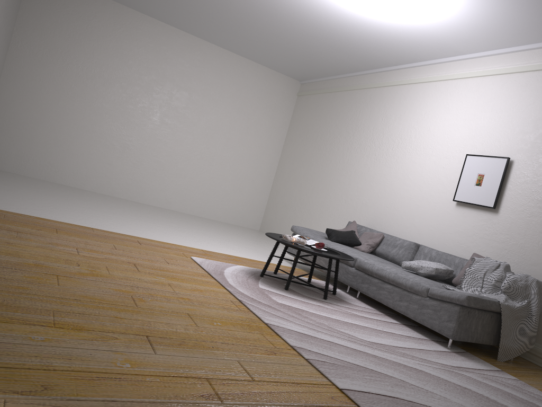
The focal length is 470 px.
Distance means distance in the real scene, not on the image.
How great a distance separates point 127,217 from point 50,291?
387 centimetres

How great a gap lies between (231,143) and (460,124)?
4753 millimetres

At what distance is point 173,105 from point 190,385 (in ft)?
24.1

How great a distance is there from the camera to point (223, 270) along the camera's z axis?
4489 millimetres

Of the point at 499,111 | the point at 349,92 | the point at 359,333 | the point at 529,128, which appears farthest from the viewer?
the point at 349,92

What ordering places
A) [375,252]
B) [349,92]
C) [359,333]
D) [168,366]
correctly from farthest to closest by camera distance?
[349,92] → [375,252] → [359,333] → [168,366]

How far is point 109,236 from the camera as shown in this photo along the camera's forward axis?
461 cm

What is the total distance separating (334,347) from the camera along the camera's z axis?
303cm

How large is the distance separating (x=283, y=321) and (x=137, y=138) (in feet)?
20.0

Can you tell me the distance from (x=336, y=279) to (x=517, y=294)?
1694 mm

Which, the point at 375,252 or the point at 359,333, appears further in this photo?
the point at 375,252

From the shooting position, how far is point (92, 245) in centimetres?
403

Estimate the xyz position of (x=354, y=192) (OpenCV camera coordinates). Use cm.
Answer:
(102, -19, 733)

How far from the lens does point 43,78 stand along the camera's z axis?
7.59 m

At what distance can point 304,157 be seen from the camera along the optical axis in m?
8.94

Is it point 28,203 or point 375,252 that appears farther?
point 375,252

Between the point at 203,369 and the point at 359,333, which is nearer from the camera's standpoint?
the point at 203,369

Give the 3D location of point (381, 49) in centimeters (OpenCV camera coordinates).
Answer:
(129, -217, 658)

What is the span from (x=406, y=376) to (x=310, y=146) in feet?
20.9

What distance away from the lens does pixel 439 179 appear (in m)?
5.90

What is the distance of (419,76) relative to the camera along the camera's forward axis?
6.66 meters

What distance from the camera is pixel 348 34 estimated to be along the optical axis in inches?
252

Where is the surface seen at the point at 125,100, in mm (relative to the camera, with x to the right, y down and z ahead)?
(-2878, -1805, 8224)
